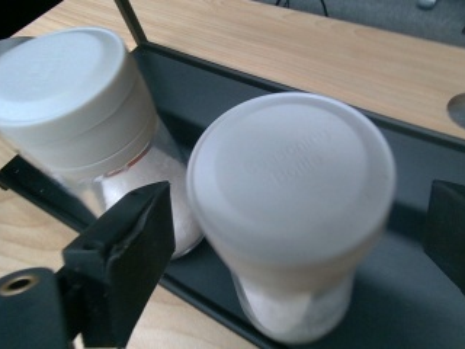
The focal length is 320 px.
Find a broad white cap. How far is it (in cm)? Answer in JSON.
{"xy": [61, 98], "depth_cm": 10.6}
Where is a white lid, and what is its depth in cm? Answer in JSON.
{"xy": [291, 167], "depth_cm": 8.5}
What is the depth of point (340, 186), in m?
0.081
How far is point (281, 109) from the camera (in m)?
0.096
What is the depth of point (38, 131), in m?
0.105
